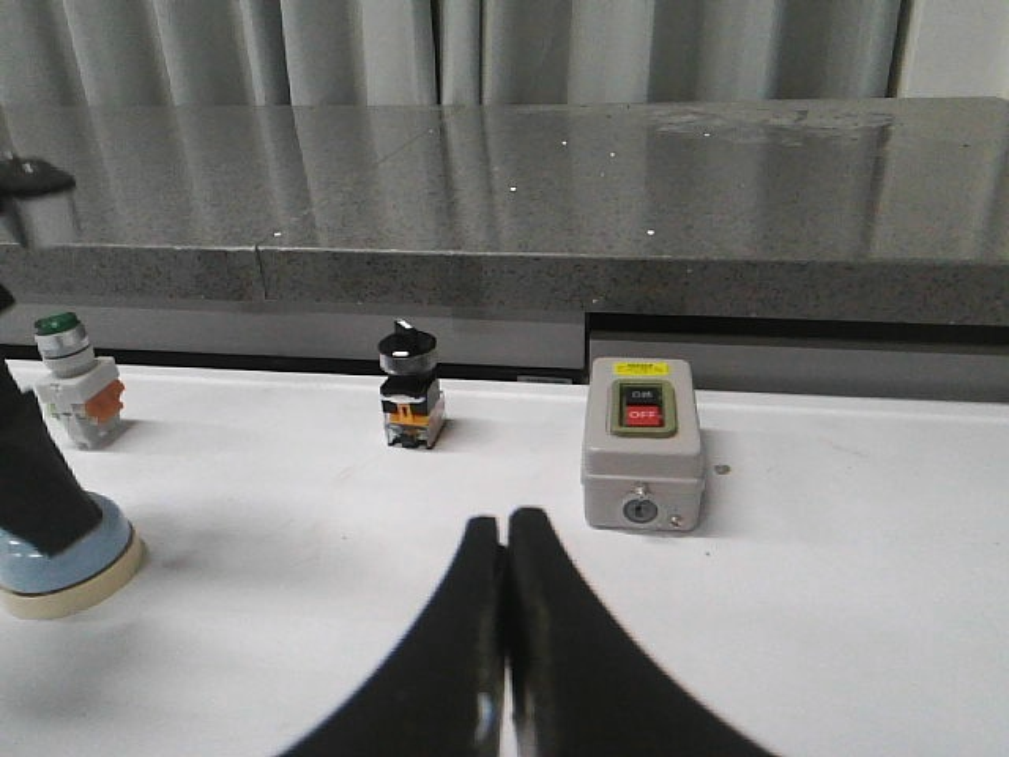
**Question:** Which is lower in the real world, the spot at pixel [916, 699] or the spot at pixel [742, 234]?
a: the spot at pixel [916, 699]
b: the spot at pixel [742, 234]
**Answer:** a: the spot at pixel [916, 699]

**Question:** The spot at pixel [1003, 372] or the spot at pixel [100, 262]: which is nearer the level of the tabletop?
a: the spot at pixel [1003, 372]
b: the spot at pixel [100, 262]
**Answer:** a: the spot at pixel [1003, 372]

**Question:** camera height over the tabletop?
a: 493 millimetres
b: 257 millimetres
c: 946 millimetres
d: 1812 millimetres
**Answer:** b: 257 millimetres

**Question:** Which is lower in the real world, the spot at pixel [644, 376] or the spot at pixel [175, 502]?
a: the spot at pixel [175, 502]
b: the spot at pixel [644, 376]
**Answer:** a: the spot at pixel [175, 502]

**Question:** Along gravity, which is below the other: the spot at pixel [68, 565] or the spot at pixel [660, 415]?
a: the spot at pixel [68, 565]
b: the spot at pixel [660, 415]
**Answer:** a: the spot at pixel [68, 565]

